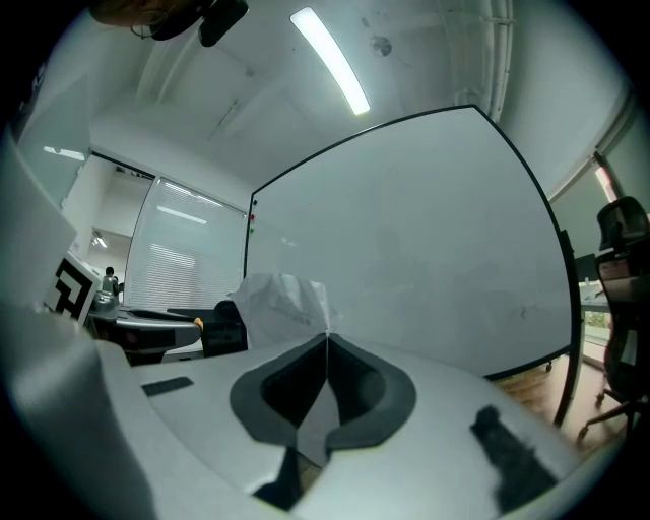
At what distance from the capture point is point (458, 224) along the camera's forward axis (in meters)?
0.32

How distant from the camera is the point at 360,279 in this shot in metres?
0.43

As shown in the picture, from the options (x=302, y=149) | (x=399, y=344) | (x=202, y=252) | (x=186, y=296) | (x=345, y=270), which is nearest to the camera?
(x=399, y=344)

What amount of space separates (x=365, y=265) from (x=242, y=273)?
6.420 feet

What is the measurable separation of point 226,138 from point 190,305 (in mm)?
2537

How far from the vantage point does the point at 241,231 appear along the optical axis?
201.4 cm

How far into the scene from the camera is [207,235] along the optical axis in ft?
5.22

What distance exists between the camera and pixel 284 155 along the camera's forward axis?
250.1cm

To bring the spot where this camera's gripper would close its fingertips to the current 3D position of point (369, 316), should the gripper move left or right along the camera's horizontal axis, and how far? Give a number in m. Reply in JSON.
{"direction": "right", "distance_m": 0.120}

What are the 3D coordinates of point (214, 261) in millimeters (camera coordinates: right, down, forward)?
(-1372, 22, 1630)

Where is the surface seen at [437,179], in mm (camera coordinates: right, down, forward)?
(321, -235, 361)

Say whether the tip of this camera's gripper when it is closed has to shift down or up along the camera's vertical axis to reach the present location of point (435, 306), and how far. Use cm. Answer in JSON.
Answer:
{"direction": "down", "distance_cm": 6.0}

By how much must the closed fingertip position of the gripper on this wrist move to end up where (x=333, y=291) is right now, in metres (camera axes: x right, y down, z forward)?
(0.026, 0.045, 0.352)

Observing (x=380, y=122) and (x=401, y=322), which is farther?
(x=380, y=122)

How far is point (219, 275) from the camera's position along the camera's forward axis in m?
1.66

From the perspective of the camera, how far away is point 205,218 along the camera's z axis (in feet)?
5.21

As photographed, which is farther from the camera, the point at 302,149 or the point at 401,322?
the point at 302,149

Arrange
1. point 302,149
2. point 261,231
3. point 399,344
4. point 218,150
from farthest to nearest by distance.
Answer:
point 302,149 > point 218,150 > point 261,231 > point 399,344

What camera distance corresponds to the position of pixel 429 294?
13.06 inches

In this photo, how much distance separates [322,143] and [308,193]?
2499mm

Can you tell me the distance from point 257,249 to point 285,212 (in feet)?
0.73

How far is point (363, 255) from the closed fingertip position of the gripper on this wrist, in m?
0.35

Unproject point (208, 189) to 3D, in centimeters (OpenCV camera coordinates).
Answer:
(-159.3, -94.7, 165.6)

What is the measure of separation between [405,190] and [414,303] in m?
0.32

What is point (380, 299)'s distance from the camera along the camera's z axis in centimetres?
38.8

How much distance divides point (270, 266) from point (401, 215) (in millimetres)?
521

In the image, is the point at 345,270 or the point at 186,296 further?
the point at 186,296
